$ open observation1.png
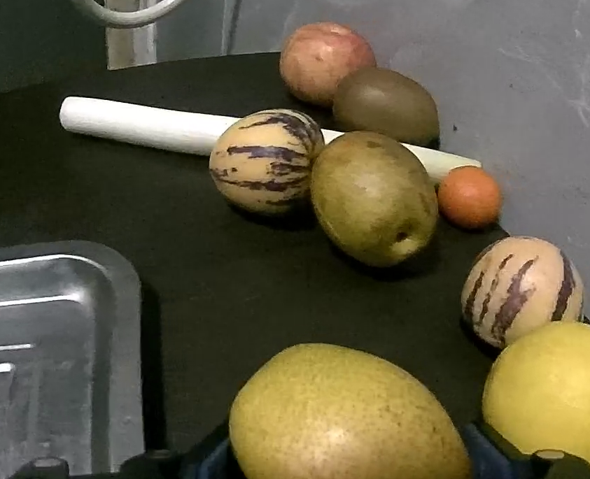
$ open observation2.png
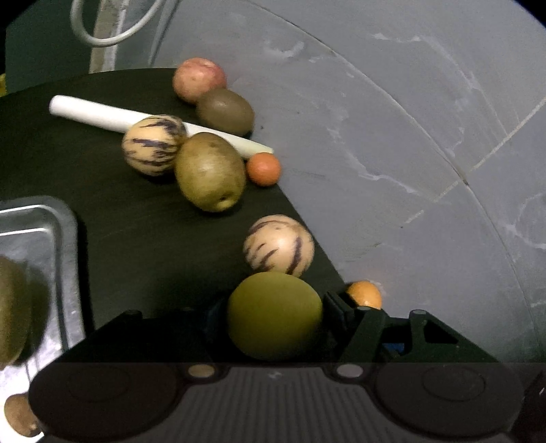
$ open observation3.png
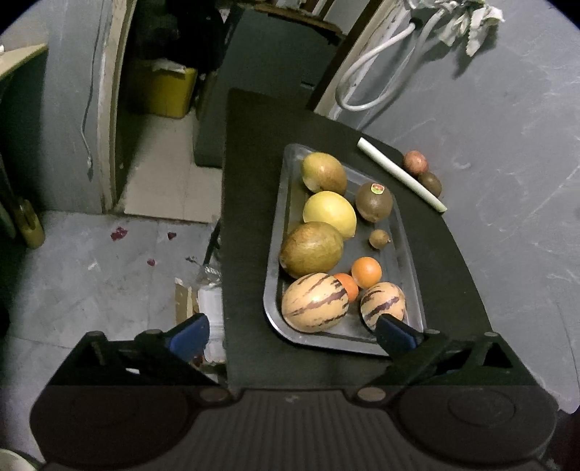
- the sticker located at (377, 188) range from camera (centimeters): 36.0
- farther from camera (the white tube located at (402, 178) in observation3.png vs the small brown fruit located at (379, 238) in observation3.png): white tube
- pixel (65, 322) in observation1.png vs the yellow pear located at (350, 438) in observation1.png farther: pixel (65, 322) in observation1.png
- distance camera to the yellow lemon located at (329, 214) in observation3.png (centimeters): 27.3
